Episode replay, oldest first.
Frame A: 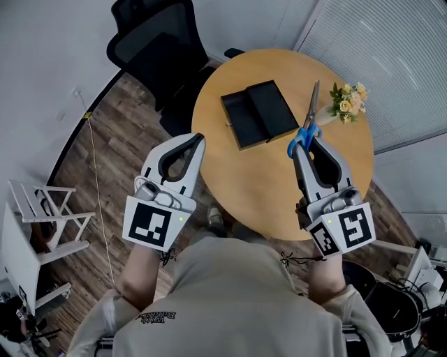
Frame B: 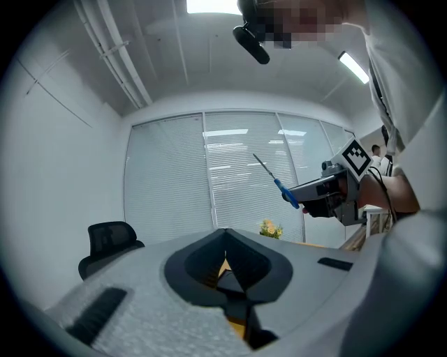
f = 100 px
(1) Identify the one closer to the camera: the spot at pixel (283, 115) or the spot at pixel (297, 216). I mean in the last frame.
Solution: The spot at pixel (297, 216)
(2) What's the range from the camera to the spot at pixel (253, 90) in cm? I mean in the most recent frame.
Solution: 137.9 cm
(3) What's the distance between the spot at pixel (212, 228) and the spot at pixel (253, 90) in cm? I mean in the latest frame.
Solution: 207.2 cm
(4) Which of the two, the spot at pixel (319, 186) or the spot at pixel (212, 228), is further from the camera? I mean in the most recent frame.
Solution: The spot at pixel (212, 228)
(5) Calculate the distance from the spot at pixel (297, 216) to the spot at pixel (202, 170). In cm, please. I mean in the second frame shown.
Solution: 125.0 cm
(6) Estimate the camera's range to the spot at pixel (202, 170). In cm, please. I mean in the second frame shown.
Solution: 111.5 cm
